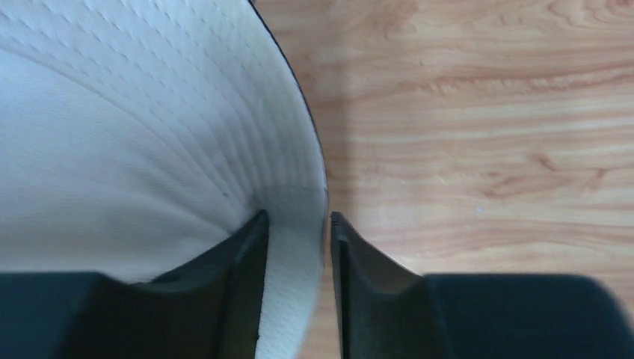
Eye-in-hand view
When you look at this picture and think about how far things are from the camera, which would you say is nearer, the point at (x=29, y=260) or the point at (x=542, y=229)?

The point at (x=29, y=260)

When you look at this picture and think about how far things are from the camera, which would you say is nearer, the point at (x=396, y=43) or the point at (x=276, y=279)?

The point at (x=276, y=279)

Estimate the camera's range to the point at (x=503, y=52).

0.237 m

depth of the point at (x=598, y=125)

0.231 m

Along the viewing direction, how far away is the point at (x=528, y=83)?

0.236 m

Kindly provide the distance between the point at (x=503, y=52) and the point at (x=396, y=43).

0.079 m

